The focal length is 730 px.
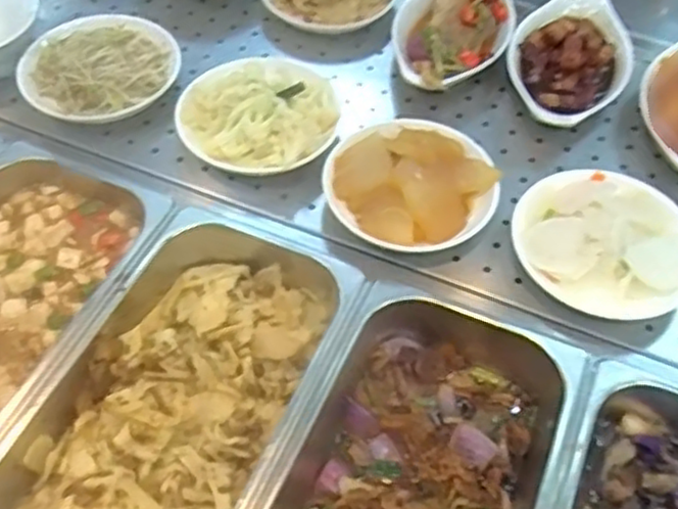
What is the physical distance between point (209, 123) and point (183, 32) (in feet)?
0.614

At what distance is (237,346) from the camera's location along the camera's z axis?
0.569m

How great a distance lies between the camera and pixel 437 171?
2.012 feet

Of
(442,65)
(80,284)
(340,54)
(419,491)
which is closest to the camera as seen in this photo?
(419,491)

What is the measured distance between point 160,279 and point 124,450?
0.497 ft

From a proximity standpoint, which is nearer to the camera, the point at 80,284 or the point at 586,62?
the point at 80,284

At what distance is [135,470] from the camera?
20.24 inches

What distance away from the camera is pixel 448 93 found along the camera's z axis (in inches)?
27.82

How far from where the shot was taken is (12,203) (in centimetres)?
65.4

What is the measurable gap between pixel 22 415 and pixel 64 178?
0.796 ft

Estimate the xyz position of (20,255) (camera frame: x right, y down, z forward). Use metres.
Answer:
(-0.269, 0.000, 0.624)

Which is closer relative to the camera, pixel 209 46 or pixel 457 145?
pixel 457 145

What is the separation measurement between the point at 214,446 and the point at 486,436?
0.200 m

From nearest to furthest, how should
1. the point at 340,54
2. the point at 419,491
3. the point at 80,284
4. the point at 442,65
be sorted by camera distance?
the point at 419,491 → the point at 80,284 → the point at 442,65 → the point at 340,54

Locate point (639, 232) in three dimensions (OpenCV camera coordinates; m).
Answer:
(0.236, -0.017, 0.573)

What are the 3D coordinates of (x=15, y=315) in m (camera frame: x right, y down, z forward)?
(-0.255, 0.048, 0.583)

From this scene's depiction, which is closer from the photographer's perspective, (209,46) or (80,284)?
(80,284)

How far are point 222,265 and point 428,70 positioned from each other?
26.5 cm

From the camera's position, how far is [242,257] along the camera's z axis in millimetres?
629

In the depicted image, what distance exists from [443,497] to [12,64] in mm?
562

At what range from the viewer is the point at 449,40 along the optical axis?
71.4cm

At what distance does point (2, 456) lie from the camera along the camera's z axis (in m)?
0.498

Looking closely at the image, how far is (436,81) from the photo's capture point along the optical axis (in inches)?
27.07
